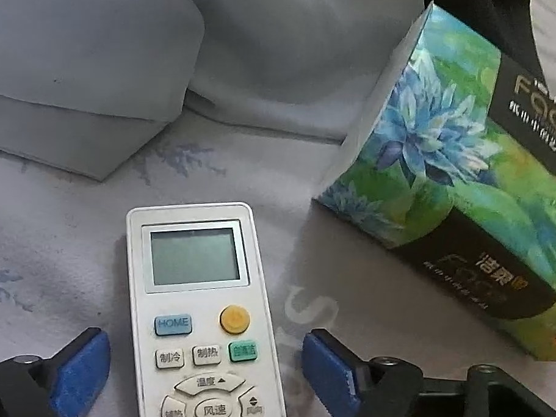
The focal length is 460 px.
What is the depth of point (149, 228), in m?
0.147
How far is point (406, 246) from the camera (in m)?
0.151
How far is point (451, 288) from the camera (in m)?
0.157
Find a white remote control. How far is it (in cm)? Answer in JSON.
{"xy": [209, 389], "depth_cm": 12.9}
